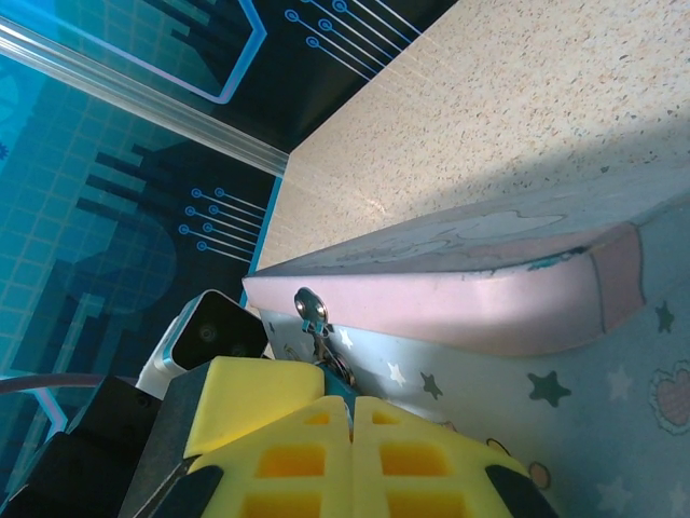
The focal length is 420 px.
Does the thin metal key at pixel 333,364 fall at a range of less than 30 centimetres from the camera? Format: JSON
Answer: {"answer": true}
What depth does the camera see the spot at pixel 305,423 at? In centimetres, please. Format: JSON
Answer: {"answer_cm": 8}
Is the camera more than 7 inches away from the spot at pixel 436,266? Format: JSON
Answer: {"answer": false}
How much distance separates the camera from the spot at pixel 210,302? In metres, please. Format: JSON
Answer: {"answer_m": 0.20}
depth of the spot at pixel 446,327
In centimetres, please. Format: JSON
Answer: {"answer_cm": 8}
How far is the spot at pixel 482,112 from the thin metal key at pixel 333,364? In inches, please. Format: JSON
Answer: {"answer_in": 11}
